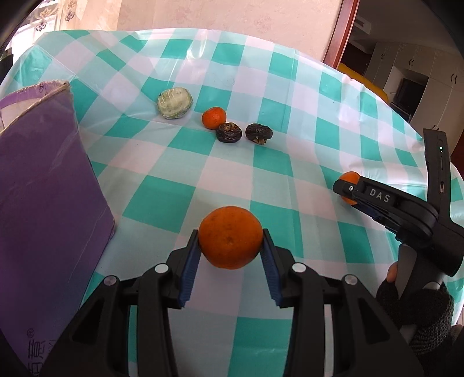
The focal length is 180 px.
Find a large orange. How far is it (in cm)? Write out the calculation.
Position in the image: (229, 233)
Edge pixels: (205, 256), (256, 218)
Size in the image = sqrt((256 - 205)^2 + (256 - 218)^2) = 64 px
True size ≈ 3.8 cm
Distance from the camera = focal length * true size / size in the image = 180 * 3.8 / 64 = 10.7 cm
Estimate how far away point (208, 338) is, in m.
0.090
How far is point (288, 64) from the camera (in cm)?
27.6
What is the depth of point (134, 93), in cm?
23.6
